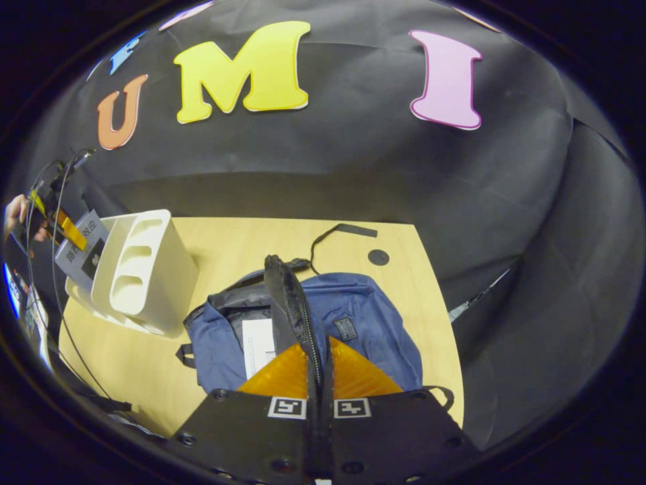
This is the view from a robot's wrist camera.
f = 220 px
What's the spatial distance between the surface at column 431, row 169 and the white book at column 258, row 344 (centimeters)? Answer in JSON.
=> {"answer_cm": 56.5}
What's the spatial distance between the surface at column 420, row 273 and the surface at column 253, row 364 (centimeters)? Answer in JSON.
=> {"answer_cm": 43.6}
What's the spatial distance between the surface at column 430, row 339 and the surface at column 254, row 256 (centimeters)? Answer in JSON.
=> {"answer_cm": 46.4}
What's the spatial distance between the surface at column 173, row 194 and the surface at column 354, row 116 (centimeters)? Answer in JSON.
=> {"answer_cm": 58.3}
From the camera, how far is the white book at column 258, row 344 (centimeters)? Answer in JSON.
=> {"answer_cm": 32.4}
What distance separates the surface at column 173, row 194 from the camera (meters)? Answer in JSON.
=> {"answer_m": 0.583}
